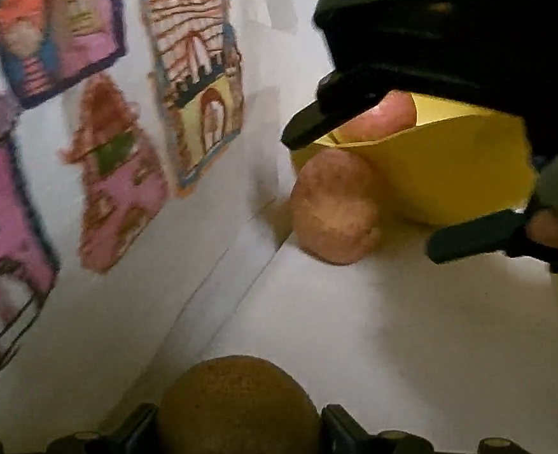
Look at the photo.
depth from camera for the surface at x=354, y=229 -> 26.2 cm
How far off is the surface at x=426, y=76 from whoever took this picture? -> 14.4 cm
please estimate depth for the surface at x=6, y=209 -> 10.5 cm
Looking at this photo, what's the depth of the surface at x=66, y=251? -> 12.5 cm
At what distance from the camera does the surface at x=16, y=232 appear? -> 10.8 cm
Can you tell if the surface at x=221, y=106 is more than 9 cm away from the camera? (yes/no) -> Yes
